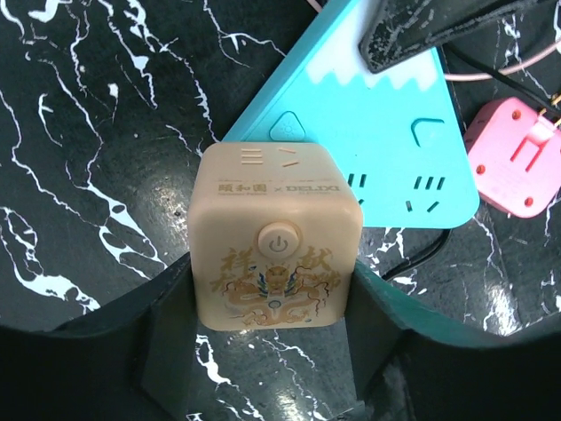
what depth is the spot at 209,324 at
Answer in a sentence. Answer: I'd say 12.1 centimeters.
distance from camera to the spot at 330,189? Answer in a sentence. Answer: The spot at 330,189 sits about 11.2 centimeters away.
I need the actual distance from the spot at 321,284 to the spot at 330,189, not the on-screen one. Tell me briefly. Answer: Somewhere around 3.2 centimeters.
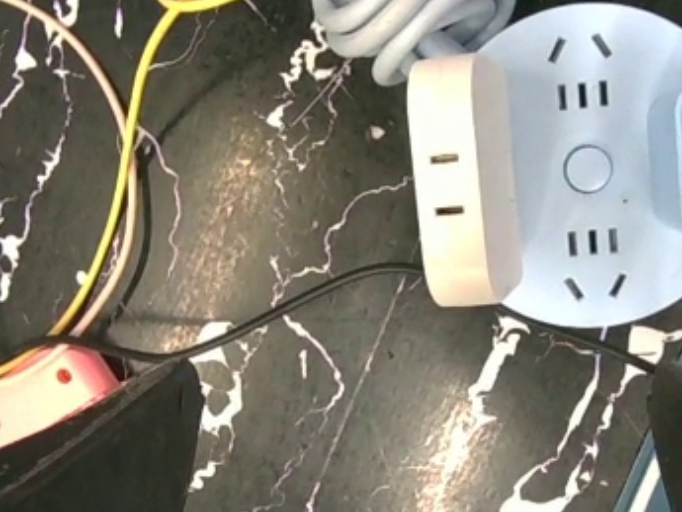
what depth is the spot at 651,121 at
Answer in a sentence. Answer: I'd say 22.0 centimeters.
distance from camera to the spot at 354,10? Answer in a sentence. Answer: The spot at 354,10 sits about 22.6 centimeters away.
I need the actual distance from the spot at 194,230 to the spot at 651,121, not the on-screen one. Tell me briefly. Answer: Somewhere around 16.6 centimeters.
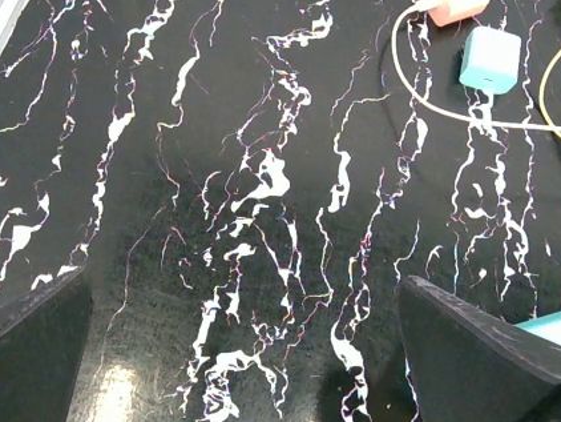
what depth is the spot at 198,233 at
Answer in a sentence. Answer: I'd say 37.7 centimeters.
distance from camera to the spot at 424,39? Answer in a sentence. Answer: The spot at 424,39 sits about 46.2 centimeters away.
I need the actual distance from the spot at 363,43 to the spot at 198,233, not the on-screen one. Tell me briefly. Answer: Somewhere around 22.1 centimeters.
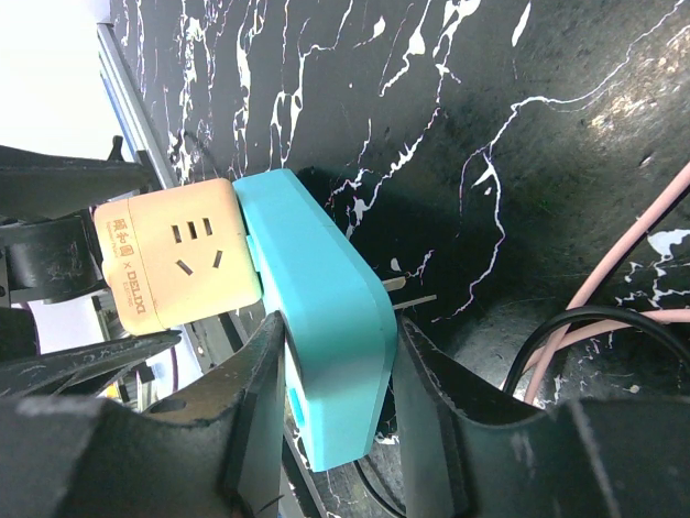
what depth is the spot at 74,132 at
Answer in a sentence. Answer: I'd say 67.1 centimeters.
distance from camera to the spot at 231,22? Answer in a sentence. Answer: The spot at 231,22 sits about 25.3 centimeters away.
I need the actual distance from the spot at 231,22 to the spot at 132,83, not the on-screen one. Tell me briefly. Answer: Somewhere around 30.8 centimeters.
